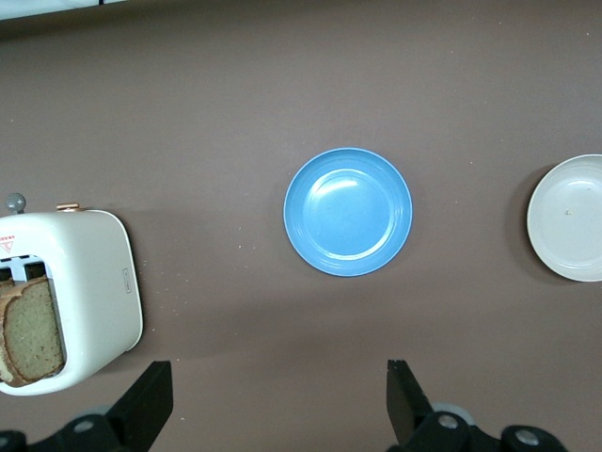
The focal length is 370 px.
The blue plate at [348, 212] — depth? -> ~580mm.
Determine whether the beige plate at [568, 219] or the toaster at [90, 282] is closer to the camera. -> The toaster.
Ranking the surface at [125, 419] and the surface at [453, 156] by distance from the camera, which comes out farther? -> The surface at [453, 156].
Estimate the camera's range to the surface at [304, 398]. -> ~603mm.
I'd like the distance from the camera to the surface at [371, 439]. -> ~605mm.
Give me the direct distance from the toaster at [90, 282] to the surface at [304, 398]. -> ~374mm.
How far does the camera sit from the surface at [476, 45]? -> ~573mm.
